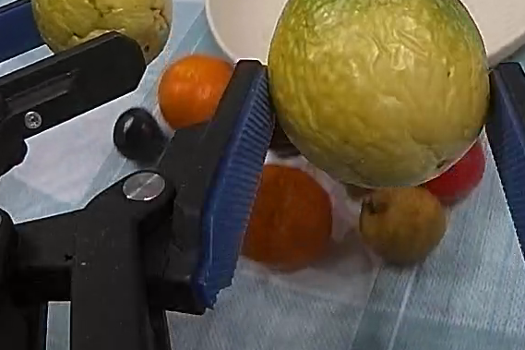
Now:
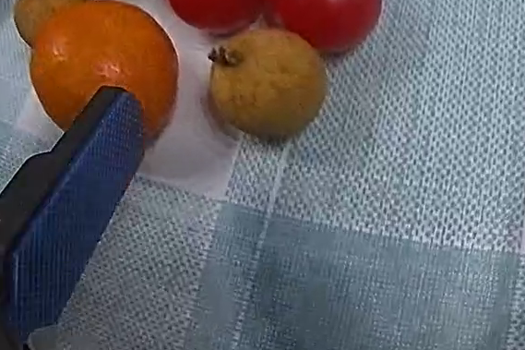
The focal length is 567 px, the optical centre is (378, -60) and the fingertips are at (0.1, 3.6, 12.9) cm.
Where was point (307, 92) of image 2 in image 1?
[432, 230]
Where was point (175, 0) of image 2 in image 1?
[327, 161]
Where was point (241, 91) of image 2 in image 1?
[383, 231]
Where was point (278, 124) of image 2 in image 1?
[409, 253]
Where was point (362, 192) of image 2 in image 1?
[470, 298]
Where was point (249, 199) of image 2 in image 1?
[385, 306]
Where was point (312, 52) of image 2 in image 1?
[436, 200]
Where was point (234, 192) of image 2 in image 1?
[374, 301]
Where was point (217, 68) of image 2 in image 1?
[365, 215]
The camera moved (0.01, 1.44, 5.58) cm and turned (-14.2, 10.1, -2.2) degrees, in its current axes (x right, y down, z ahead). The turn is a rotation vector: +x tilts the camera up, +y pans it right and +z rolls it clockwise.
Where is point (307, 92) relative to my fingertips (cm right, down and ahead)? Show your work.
In image 1: (432, 230)
Lens distortion: too large to triangulate
Estimated depth ≈ 12.6 cm
Right of the camera = (x − centre x) × depth ÷ focal length = (307 − 378) × 12.6 ÷ 567 = -1.6 cm
Down from the camera = (y − centre y) × depth ÷ focal length = (92 − (-60)) × 12.6 ÷ 567 = 3.4 cm
Offset = (right, down, depth) − fingertips = (-1.6, 3.4, 12.6) − (0.1, 3.6, 12.9) = (-1.7, -0.2, -0.3) cm
Between the fingers? yes
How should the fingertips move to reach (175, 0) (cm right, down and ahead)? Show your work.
In image 1: (327, 161)
Lens distortion: too large to triangulate
Estimated depth ≈ 14.7 cm
Right of the camera ≈ -5.5 cm
Down from the camera ≈ 1.6 cm
Offset = (right, down, depth) − fingertips = (-5.5, 1.6, 14.7) − (0.1, 3.6, 12.9) = (-5.6, -2.0, 1.8) cm
Between the fingers? no
